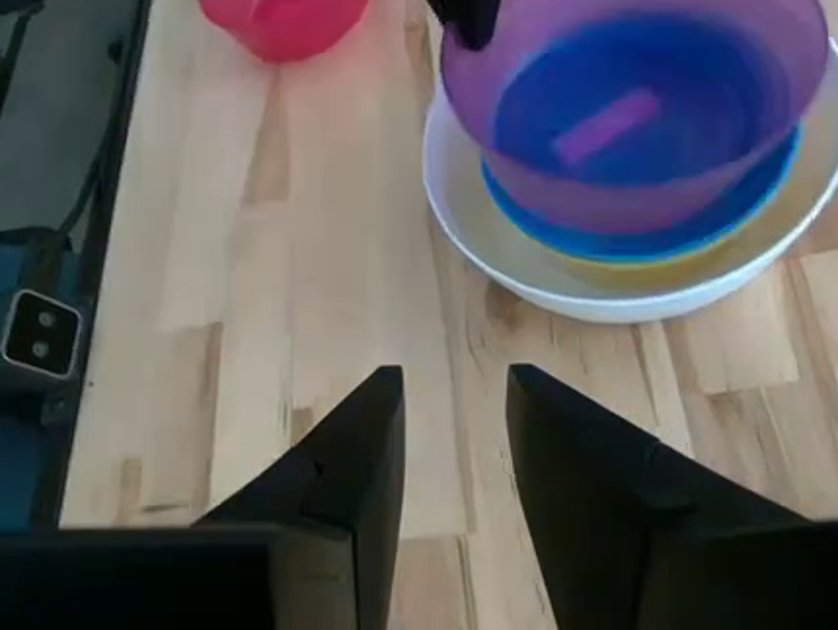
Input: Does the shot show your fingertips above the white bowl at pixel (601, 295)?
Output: No.
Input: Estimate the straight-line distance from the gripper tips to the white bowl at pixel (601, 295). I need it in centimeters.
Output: That's about 13.7 cm.
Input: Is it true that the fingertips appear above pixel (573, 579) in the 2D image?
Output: Yes.
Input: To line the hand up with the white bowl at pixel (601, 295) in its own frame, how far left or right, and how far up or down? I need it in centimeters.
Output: To center the white bowl at pixel (601, 295) on the tool axis, the gripper moves 6.1 cm right and 3.0 cm down.
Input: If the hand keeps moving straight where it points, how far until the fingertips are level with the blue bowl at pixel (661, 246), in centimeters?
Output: The blue bowl at pixel (661, 246) is 10.9 cm ahead.
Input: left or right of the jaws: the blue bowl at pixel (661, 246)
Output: Going by the photo, right.
